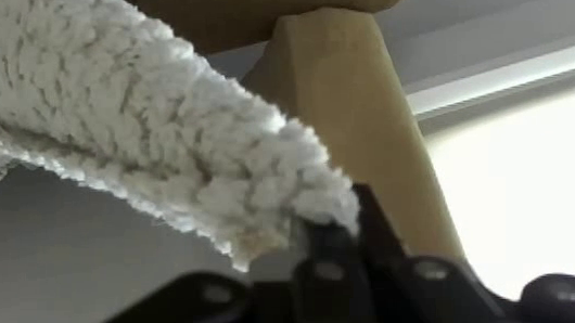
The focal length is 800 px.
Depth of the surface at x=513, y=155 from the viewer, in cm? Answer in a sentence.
In camera coordinates, the surface at x=513, y=155 has a depth of 117.4cm.

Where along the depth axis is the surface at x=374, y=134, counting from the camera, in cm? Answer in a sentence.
In this image, the depth of the surface at x=374, y=134 is roughly 94.4cm.

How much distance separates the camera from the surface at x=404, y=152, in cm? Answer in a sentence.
The camera is separated from the surface at x=404, y=152 by 93.6cm.

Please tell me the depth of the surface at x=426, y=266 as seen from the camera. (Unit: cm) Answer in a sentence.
The surface at x=426, y=266 appears at a camera distance of 13.5cm.

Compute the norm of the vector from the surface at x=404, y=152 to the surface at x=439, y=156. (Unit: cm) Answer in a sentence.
The surface at x=404, y=152 and the surface at x=439, y=156 sit about 27.4cm from each other.

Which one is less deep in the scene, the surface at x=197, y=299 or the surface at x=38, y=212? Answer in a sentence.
Between the surface at x=197, y=299 and the surface at x=38, y=212, the lens is nearest to the surface at x=197, y=299.

